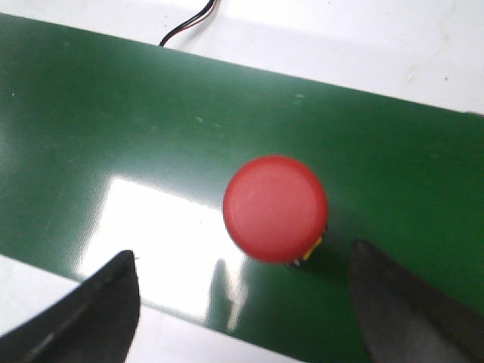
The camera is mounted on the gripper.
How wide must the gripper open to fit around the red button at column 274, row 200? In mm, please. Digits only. 31
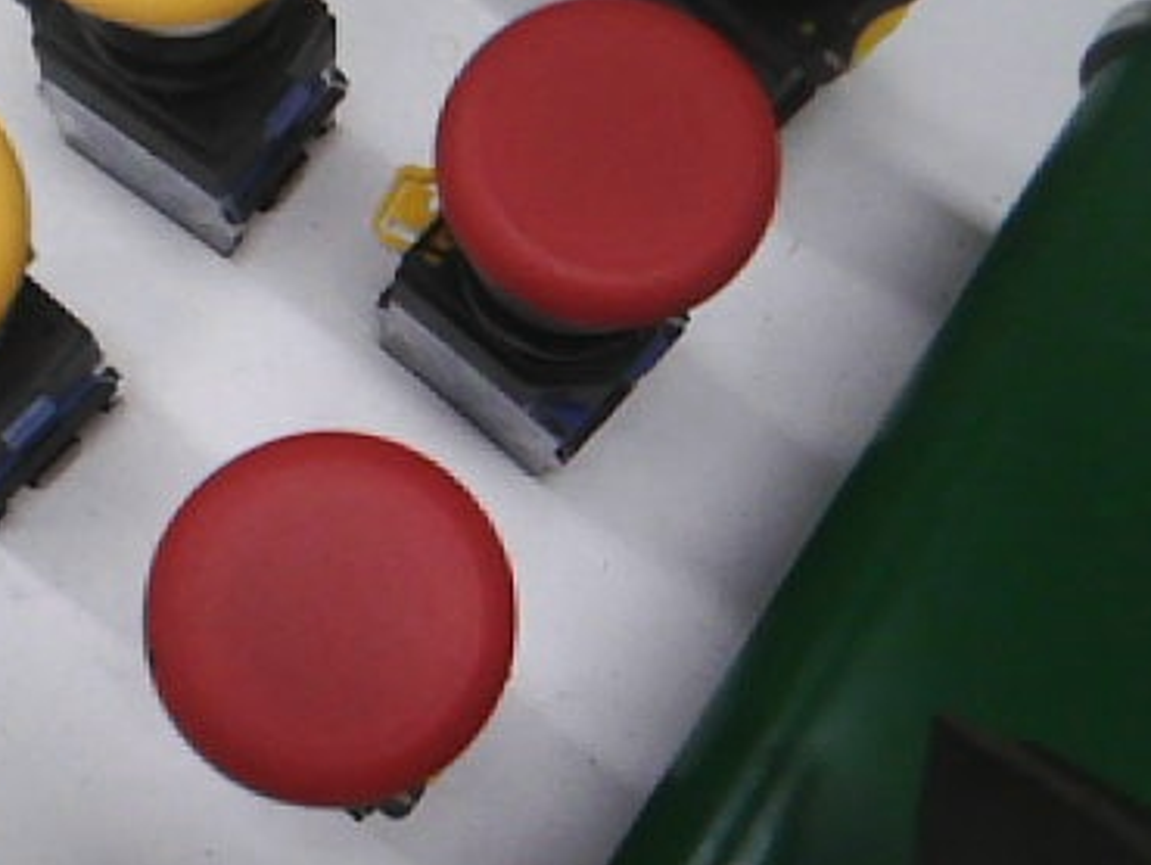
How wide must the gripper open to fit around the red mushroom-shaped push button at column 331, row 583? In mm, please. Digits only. 38
